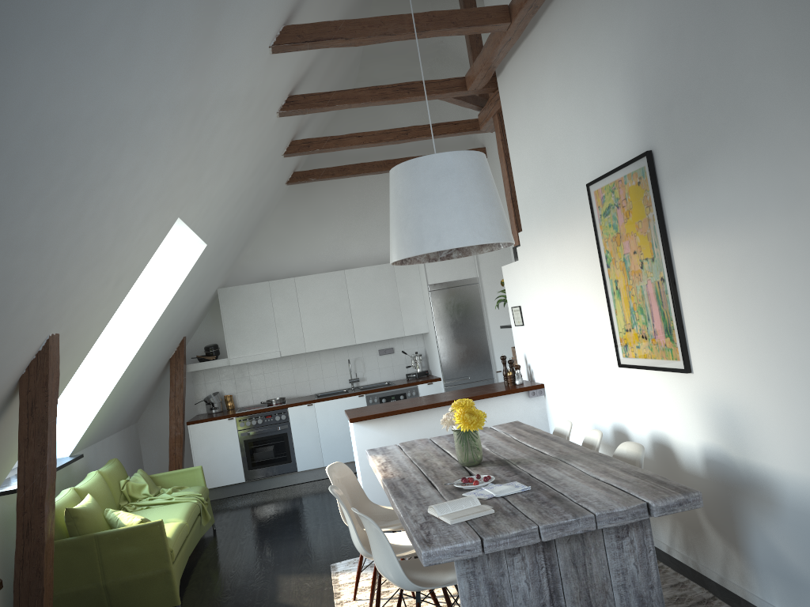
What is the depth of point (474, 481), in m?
3.407
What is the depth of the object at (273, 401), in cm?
832.5
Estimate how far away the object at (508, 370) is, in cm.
633.3
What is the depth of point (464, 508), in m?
2.966
